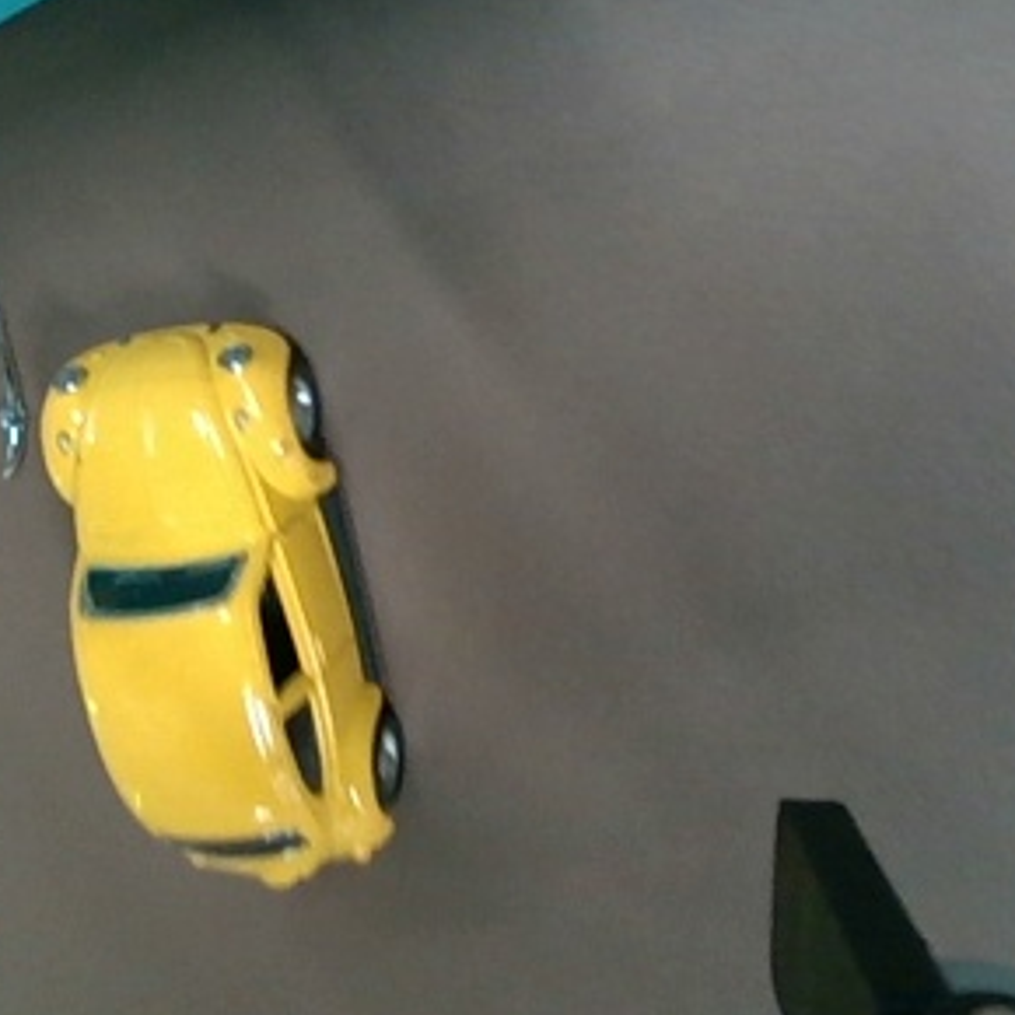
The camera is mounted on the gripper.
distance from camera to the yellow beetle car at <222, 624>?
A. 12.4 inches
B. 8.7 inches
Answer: B.
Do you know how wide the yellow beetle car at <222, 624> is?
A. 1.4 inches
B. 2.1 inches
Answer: B.
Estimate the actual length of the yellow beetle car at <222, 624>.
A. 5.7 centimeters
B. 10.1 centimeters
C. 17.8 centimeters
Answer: B.
